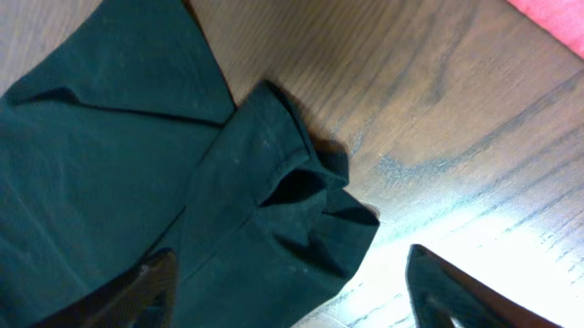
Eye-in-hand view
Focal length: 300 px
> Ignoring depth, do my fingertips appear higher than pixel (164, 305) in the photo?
yes
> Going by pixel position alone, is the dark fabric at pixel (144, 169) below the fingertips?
no
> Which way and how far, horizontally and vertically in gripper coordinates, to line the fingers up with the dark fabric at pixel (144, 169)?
123 mm to the left, 38 mm down
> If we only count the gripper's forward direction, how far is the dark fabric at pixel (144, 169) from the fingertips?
about 152 mm
